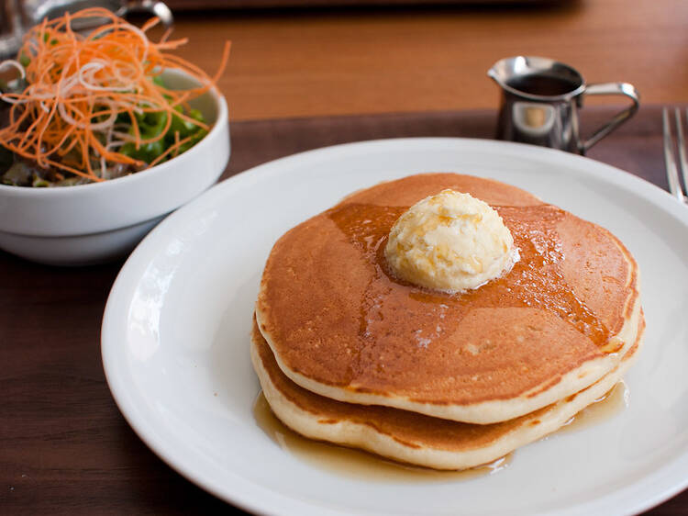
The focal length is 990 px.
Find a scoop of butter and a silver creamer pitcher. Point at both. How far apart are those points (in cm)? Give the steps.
Scoop of butter: at (449, 243), depth ≈ 36.5 cm
Silver creamer pitcher: at (549, 104), depth ≈ 49.1 cm
Difference across the image ≈ 9.5 cm
Depth difference = 49.1 − 36.5 = 12.6 cm
Total distance = √(difference across the image² + depth difference²) = √(9.5² + 12.6²) = 15.8 cm
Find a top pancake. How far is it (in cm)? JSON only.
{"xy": [449, 330], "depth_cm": 35.5}
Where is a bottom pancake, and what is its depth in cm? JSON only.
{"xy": [416, 427], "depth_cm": 34.4}
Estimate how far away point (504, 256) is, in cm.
37.3
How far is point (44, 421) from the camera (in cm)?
37.3
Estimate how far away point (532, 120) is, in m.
0.500
